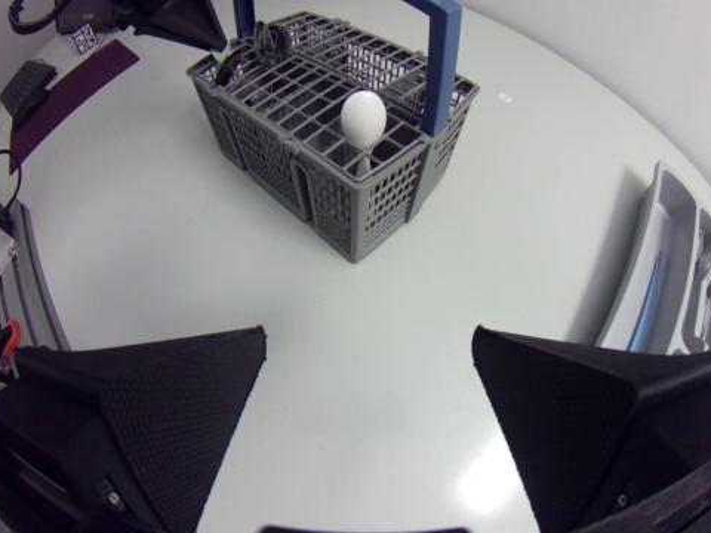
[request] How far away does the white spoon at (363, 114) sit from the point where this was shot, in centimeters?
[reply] 17.9 centimeters
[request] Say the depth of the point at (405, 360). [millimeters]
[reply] 264 millimeters
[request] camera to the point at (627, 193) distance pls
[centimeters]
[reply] 34.0 centimeters
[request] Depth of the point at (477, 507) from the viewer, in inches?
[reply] 8.3 inches
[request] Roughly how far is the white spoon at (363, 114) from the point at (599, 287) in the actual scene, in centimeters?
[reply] 29.5 centimeters
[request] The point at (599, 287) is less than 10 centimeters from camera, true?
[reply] no
